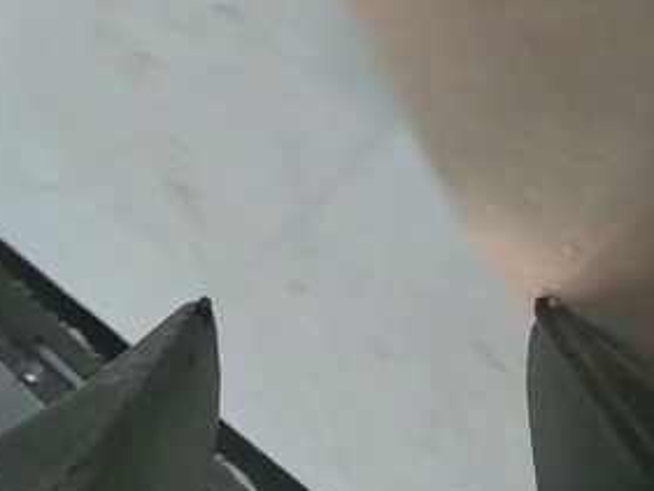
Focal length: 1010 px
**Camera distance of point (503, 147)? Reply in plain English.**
Point (503, 147) sits 14.1 centimetres from the camera.

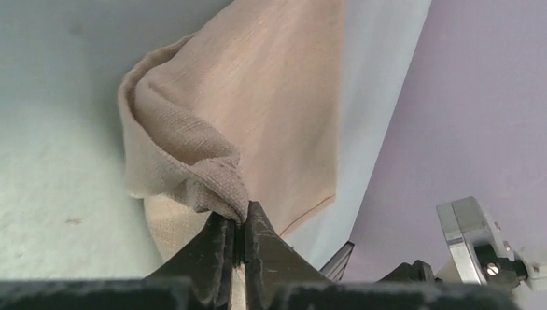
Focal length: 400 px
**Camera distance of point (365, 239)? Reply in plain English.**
Point (365, 239) sits 74.3 centimetres from the camera.

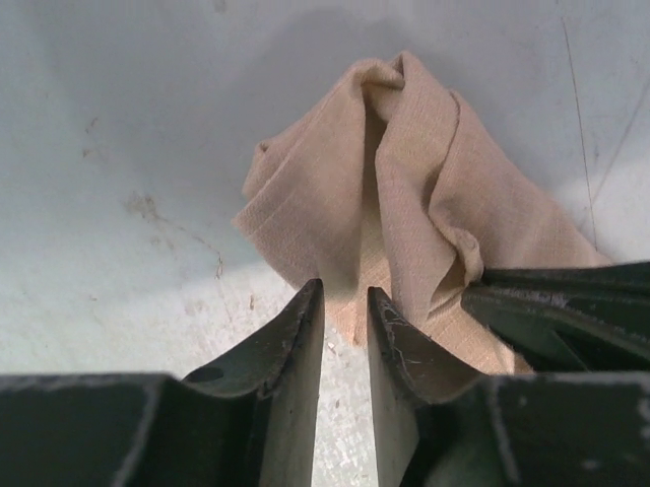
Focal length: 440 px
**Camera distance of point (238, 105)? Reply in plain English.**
Point (238, 105) sits 14.8 centimetres from the camera.

